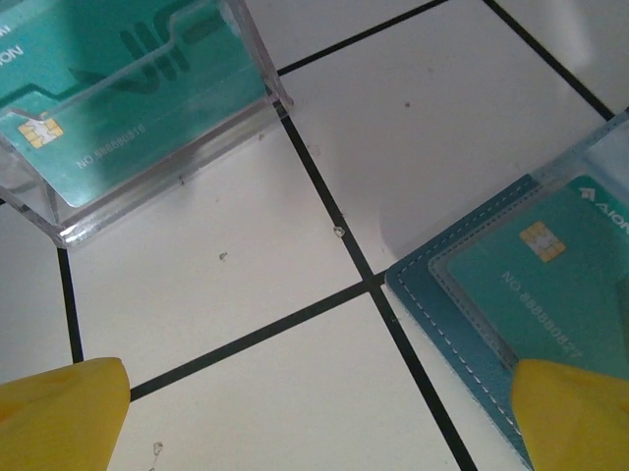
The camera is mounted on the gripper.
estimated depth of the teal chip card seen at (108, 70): 12.9cm
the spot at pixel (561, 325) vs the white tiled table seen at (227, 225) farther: the white tiled table seen at (227, 225)
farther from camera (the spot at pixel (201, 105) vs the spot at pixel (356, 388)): the spot at pixel (201, 105)
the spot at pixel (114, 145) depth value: 13.7cm
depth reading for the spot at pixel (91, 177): 13.9cm
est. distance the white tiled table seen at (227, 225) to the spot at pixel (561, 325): 10.8cm
